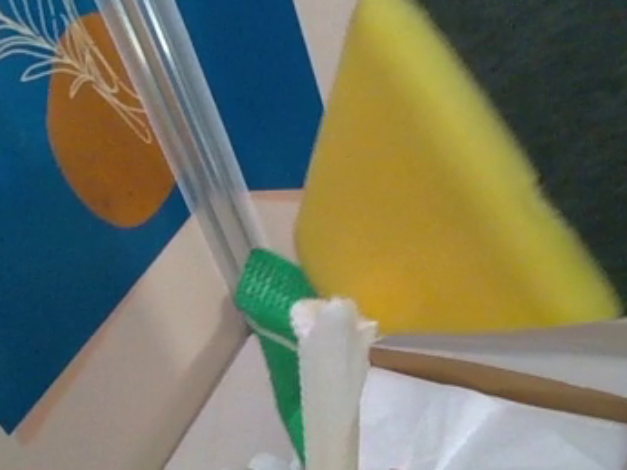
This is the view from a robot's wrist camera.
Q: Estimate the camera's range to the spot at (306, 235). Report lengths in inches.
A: 3.3 inches.
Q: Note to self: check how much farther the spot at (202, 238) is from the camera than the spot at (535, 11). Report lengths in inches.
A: 23.6 inches.
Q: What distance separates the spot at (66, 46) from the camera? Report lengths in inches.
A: 20.3 inches.
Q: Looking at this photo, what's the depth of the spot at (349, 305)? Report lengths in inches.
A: 2.6 inches.
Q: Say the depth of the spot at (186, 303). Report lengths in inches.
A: 24.9 inches.
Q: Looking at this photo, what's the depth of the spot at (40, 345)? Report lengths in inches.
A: 19.2 inches.
